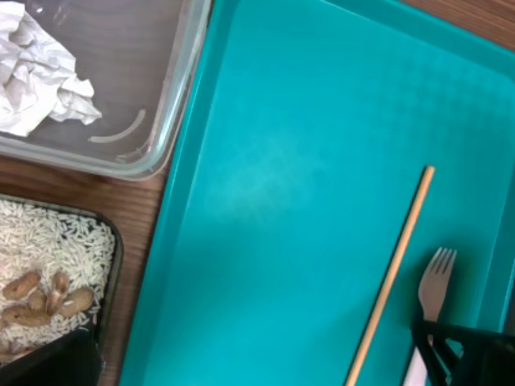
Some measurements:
**remaining gripper advance to the chopstick? Measure in cm.**
24.5 centimeters

**With respect to the gripper, is the chopstick located on the left or on the right?**
Right

